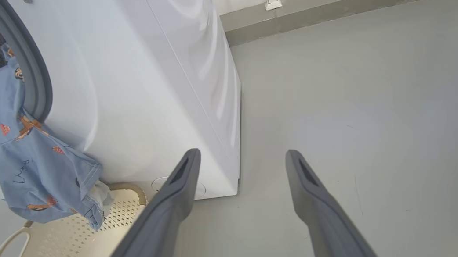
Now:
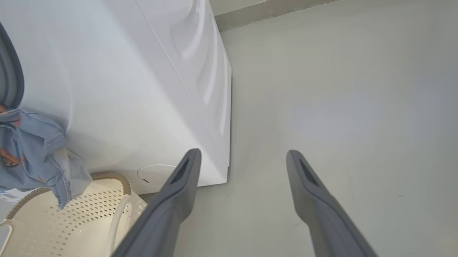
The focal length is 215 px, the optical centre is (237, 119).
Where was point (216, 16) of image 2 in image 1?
[227, 32]
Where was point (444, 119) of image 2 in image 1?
[451, 135]
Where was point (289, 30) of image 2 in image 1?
[296, 45]
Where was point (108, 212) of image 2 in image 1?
[121, 222]
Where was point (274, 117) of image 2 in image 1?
[283, 131]
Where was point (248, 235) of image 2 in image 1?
[258, 247]
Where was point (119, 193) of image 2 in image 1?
[133, 203]
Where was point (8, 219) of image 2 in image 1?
[26, 227]
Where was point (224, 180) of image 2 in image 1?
[235, 192]
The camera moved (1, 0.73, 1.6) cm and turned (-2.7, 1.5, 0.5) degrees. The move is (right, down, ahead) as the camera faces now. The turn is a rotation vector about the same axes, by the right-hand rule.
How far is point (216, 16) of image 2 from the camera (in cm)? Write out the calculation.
Same point in image 1: (227, 32)
Lens distortion: small
Without the rotation = (227, 32) rotated by (2.7, -1.5, -0.5) degrees = (220, 20)
Shift in x = 220 − 216 = 4 px, too small to triangulate
Depth by eye ≈ 77.7 cm
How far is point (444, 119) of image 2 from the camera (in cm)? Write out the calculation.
Same point in image 1: (451, 135)
Lens distortion: too large to triangulate
Depth by eye ≈ 37.3 cm
